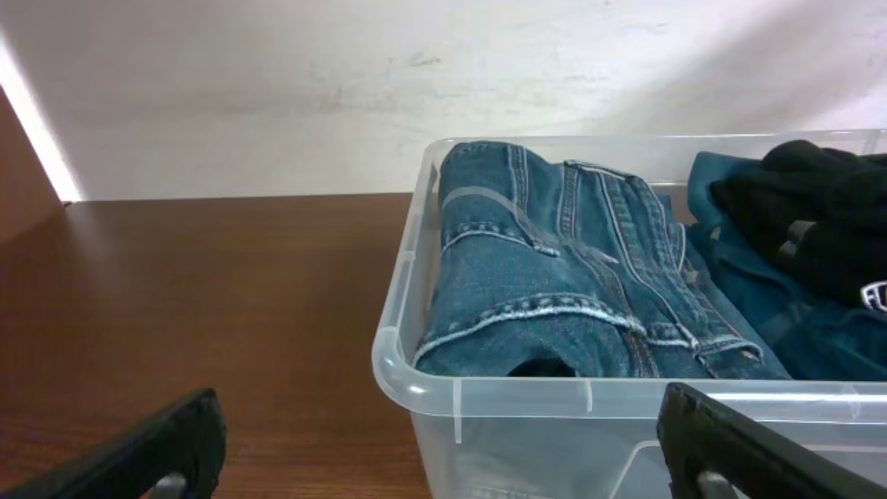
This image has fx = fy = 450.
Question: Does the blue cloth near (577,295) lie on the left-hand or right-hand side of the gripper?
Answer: Right

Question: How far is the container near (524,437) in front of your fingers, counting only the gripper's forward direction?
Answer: 6.2 centimetres

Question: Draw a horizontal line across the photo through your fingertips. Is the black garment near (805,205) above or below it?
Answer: Above

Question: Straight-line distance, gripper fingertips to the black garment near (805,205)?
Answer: 31.3 centimetres

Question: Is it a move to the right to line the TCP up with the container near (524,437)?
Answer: Yes

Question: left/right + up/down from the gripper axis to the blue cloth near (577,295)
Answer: Right by 5.7 centimetres, down by 3.1 centimetres

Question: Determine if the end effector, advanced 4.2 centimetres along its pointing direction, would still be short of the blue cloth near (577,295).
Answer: Yes

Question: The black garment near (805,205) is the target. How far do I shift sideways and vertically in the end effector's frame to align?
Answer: Right by 23.6 centimetres, down by 2.9 centimetres

